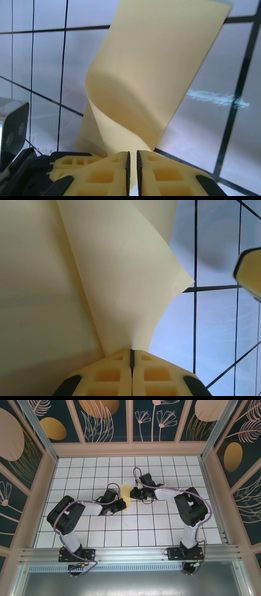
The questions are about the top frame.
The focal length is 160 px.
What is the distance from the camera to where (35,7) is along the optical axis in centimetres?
25.5

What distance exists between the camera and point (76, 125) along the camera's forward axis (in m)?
0.20

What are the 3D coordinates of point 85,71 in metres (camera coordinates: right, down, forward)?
(-0.051, -0.032, 0.185)

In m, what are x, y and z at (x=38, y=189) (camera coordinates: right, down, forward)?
(-0.068, 0.067, 0.118)

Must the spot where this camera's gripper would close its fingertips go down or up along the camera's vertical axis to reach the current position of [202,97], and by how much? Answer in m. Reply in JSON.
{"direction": "up", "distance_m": 0.036}

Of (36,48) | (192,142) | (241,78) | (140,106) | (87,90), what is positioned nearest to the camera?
(241,78)

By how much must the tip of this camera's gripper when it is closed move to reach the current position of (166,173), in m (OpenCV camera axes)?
(0.014, -0.002, -0.022)

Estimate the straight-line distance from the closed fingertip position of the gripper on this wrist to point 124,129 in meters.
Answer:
0.06

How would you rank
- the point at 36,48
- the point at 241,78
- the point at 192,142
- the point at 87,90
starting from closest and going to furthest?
1. the point at 241,78
2. the point at 192,142
3. the point at 87,90
4. the point at 36,48

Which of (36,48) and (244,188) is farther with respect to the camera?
(36,48)

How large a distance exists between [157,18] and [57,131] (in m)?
0.20

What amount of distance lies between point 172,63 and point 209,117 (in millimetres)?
46

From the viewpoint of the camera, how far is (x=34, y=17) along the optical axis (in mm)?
258

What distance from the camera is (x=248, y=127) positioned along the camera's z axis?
0.310 ft

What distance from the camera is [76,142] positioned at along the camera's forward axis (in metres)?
0.20

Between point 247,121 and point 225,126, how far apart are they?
0.01 meters

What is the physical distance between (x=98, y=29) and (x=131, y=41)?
4.8 centimetres

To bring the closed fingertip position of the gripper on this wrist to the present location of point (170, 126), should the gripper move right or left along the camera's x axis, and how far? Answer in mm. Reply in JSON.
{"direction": "right", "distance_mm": 29}

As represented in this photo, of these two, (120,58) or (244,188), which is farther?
(120,58)

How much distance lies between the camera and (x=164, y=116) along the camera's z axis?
0.13 m

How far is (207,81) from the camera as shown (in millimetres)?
107

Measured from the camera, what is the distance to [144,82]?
0.449 ft

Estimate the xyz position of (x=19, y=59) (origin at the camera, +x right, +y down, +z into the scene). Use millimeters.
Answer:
(-214, -77, 309)

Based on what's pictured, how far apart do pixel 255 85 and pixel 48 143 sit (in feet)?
0.90

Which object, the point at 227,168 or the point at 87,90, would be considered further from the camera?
the point at 87,90

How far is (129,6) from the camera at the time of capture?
142mm

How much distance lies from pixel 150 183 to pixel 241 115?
0.241 feet
